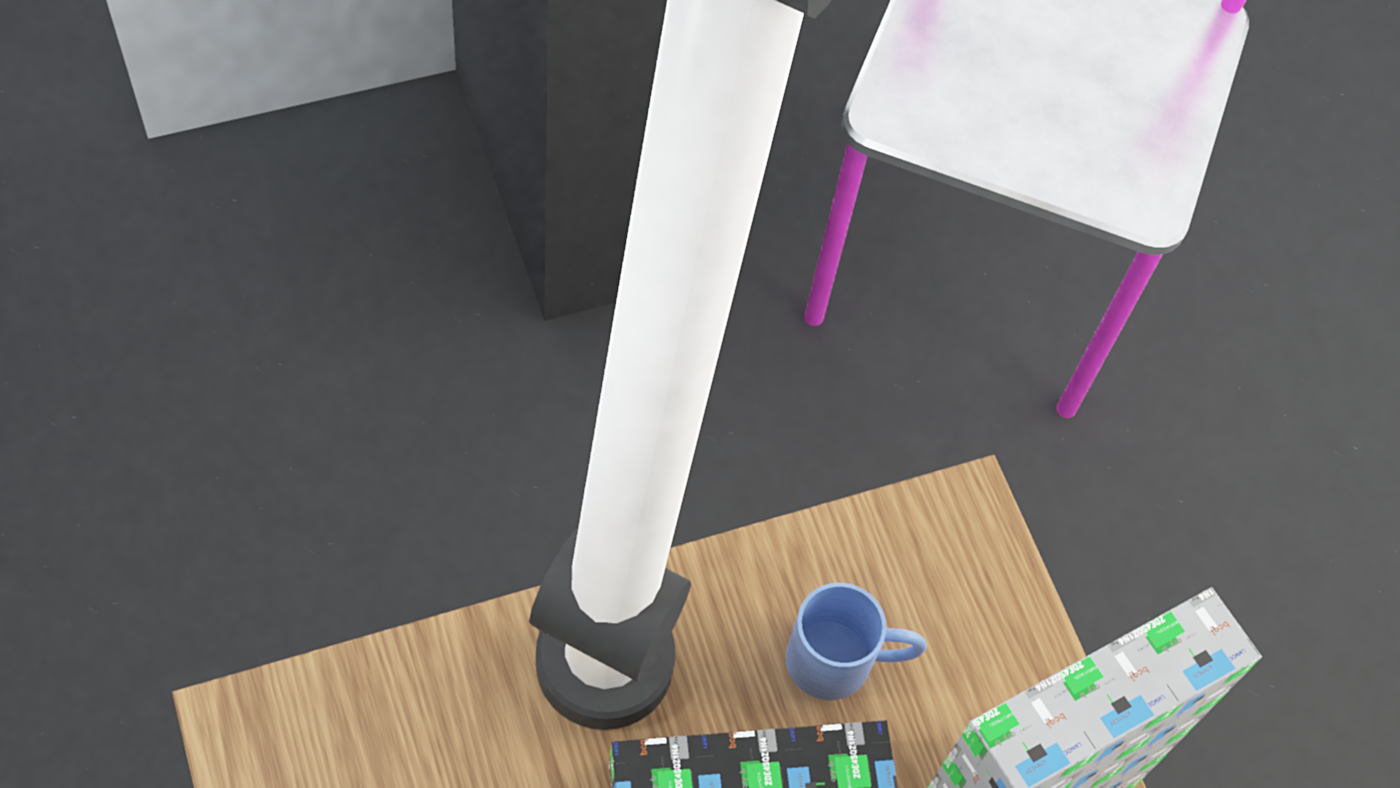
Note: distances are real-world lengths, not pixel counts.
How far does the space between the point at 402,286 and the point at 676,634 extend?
1.30m

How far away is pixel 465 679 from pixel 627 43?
94.9 cm

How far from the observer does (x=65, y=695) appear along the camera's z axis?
7.828 feet

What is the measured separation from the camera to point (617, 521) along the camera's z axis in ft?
4.03

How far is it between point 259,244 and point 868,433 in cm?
90.5

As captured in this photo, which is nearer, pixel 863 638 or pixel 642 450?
pixel 642 450

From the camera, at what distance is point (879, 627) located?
1.46m

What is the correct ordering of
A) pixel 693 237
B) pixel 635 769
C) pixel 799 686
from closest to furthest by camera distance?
pixel 693 237 < pixel 635 769 < pixel 799 686

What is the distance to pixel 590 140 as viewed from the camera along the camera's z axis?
7.663 ft

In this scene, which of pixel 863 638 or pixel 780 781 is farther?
pixel 863 638

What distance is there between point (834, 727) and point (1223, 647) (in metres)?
0.33

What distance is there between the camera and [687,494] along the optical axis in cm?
258.3

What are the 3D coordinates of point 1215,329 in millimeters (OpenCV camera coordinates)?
(751, -94, 2773)

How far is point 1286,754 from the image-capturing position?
2.48 m

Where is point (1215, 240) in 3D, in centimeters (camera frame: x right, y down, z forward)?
(77.1, -22.9, 284.7)

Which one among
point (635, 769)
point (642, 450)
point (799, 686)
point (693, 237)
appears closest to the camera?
point (693, 237)

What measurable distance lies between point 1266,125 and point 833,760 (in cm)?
185.7

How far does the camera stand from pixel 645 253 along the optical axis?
1.01 m

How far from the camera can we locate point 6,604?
243.5 centimetres

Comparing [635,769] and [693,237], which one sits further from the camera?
[635,769]

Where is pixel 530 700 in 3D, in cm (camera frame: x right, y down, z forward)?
(-13.2, 23.8, 147.9)

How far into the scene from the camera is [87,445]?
254.8cm

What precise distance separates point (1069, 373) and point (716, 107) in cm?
188.8
